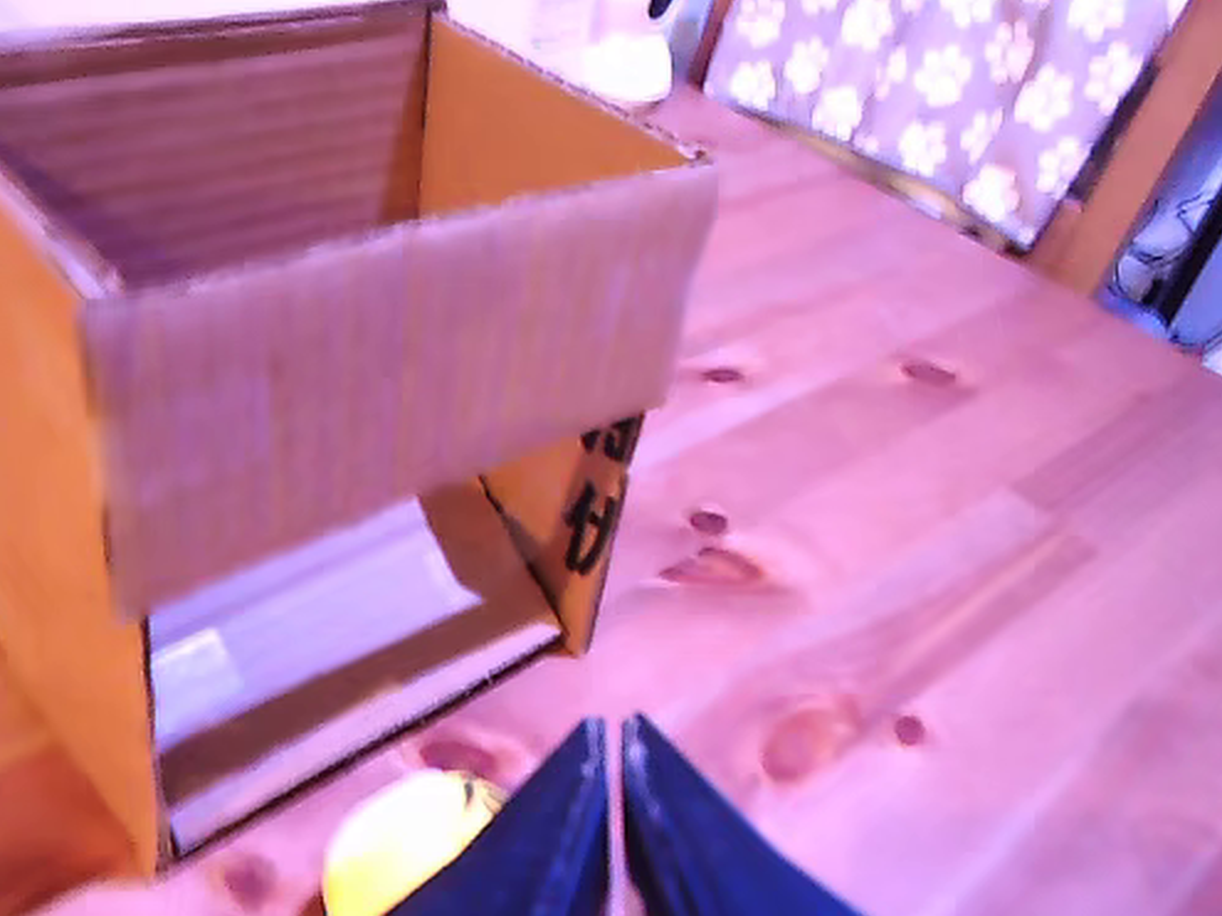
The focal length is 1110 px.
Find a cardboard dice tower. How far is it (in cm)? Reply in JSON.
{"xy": [299, 304], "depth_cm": 20.0}
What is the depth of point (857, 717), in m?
0.37
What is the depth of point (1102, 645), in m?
0.41
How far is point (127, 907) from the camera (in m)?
0.28
